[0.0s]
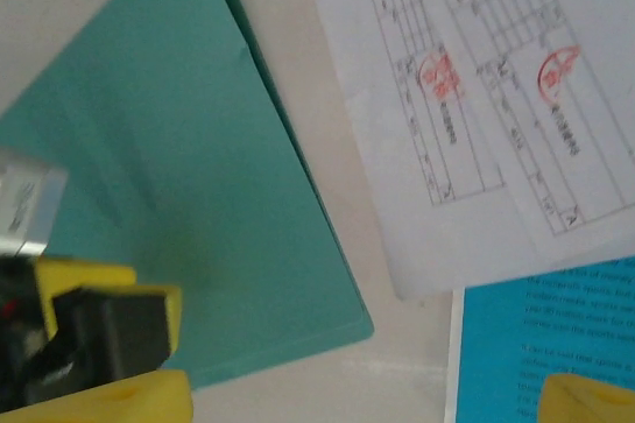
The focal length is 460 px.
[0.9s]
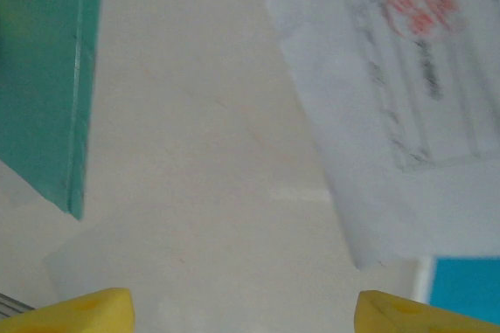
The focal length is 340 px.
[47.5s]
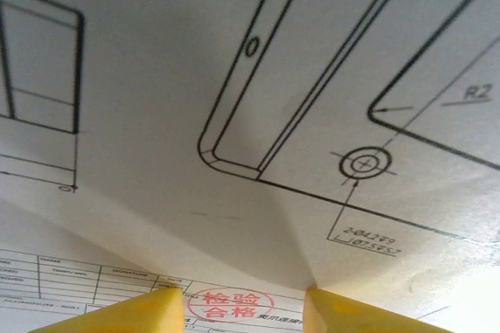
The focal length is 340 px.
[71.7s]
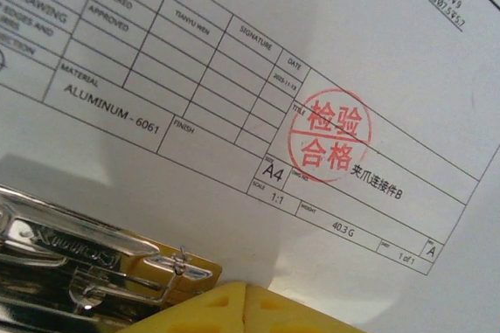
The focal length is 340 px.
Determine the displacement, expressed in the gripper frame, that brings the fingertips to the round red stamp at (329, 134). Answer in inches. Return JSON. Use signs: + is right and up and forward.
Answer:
{"right_in": 0.8, "up_in": 1.8, "forward_in": 0.5}
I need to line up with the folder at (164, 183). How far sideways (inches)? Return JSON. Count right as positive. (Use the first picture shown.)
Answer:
{"right_in": -5.1}
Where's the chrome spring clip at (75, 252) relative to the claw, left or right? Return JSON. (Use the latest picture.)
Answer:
{"value": "left"}
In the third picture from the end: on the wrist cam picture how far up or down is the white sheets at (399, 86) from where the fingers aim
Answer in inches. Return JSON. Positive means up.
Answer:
{"up_in": 1.9}
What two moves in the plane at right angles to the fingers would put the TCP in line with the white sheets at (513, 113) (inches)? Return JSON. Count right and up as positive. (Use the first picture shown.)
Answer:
{"right_in": 2.5, "up_in": 1.1}
